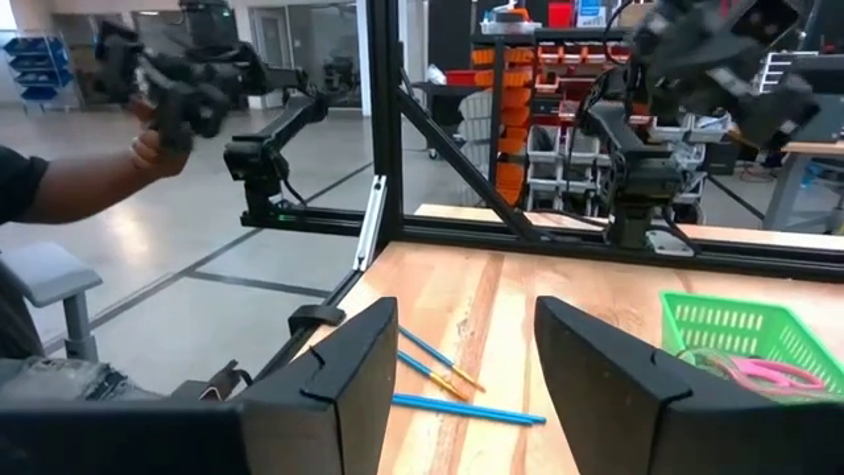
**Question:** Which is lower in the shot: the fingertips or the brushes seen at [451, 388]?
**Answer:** The brushes seen at [451, 388] is lower in the shot.

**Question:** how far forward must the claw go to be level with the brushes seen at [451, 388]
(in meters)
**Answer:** Approximately 0.219 m.

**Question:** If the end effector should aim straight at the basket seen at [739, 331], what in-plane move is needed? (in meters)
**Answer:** Translate 0.299 m to the right and 0.176 m down.

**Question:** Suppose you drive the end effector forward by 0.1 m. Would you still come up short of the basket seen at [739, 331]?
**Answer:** yes

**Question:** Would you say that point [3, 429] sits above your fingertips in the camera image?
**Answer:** No.

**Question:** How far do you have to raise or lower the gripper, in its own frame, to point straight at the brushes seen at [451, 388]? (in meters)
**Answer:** The up/down offset of the brushes seen at [451, 388] from the tool axis, in the tool frame, is 0.208 m down.

